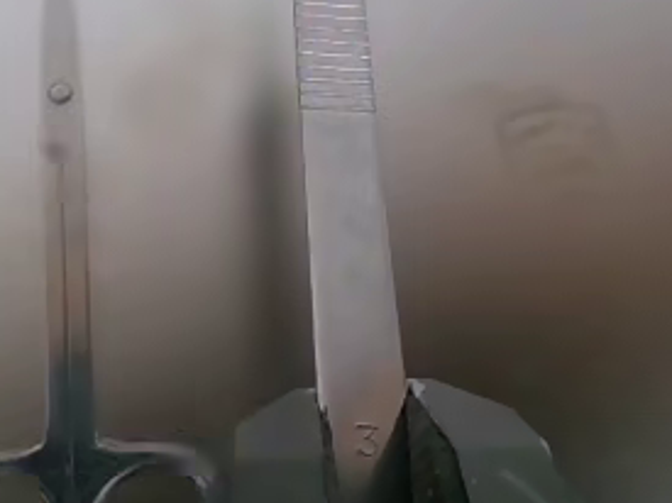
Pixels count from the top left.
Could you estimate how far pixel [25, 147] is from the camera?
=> Along the camera's viewing axis, pixel [25, 147] is 16.8 cm out.
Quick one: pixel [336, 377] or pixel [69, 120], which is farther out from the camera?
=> In terms of distance to the camera, between pixel [69, 120] and pixel [336, 377] the larger belongs to pixel [69, 120].
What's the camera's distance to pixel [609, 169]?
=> Pixel [609, 169] is at a depth of 18.2 cm.
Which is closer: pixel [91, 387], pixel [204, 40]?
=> For pixel [91, 387] versus pixel [204, 40], closer to the camera is pixel [91, 387].
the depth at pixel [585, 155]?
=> Pixel [585, 155] sits 18.3 cm from the camera.
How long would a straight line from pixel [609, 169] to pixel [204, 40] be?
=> distance from pixel [609, 169] to pixel [204, 40] is roughly 7.9 cm
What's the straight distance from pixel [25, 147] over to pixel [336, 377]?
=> distance from pixel [25, 147] to pixel [336, 377] is roughly 9.4 cm
